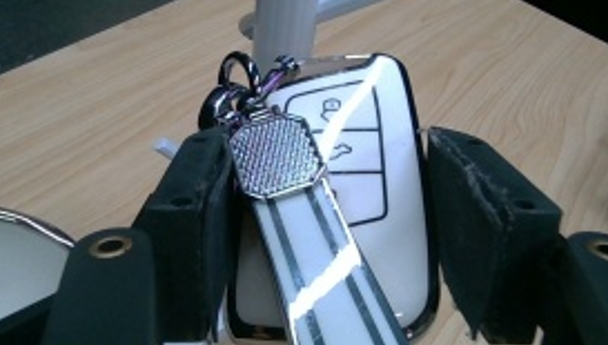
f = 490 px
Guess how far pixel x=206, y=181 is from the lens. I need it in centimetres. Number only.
7.9
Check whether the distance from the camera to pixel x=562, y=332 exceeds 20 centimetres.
no
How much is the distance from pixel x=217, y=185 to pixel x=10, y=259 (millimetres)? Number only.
180
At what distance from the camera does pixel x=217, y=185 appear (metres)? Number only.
0.082
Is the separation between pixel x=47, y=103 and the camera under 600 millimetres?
yes
